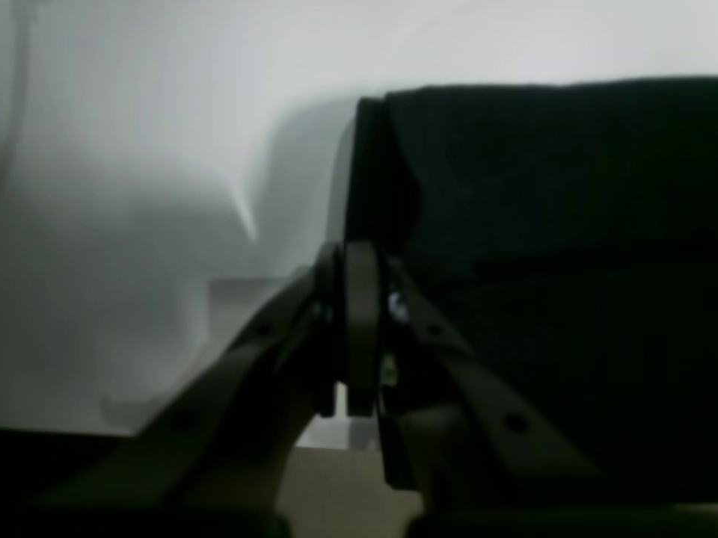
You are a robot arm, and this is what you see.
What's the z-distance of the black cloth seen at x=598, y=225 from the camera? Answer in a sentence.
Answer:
The photo places the black cloth seen at x=598, y=225 at a depth of 6.5 inches.
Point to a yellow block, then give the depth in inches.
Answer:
I don't see a yellow block.
